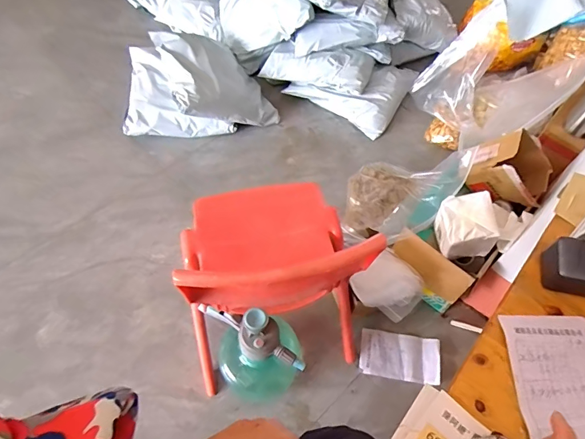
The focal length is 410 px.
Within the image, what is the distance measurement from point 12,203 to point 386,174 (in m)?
1.003

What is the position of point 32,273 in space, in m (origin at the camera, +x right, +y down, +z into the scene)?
(-0.646, 0.136, 1.035)

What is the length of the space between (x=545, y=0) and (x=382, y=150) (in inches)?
24.31

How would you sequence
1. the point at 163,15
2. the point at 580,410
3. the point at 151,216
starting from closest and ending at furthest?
the point at 580,410 < the point at 151,216 < the point at 163,15

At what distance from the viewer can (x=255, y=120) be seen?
1194 millimetres

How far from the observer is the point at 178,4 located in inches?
51.50

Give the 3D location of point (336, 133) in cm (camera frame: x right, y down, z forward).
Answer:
(13.4, -26.1, 124.6)

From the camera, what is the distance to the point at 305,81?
1236 millimetres

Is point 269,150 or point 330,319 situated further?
point 269,150

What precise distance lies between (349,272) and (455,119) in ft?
2.517

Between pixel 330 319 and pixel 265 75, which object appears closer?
pixel 330 319

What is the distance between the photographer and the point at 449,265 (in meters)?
0.826

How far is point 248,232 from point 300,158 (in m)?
0.470

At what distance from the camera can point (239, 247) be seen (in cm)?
79.6

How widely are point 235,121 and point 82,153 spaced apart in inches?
18.41

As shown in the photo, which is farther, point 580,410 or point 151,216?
point 151,216

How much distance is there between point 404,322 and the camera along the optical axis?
96.3 centimetres

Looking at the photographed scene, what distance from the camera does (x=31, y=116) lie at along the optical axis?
1.125 meters

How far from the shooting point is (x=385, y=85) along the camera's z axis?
1.236 meters

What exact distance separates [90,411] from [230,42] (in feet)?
3.892

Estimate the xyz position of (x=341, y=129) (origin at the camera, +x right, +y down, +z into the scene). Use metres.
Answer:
(0.150, -0.274, 1.250)

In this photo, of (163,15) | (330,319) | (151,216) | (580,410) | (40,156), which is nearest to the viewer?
(580,410)

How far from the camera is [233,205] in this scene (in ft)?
2.726
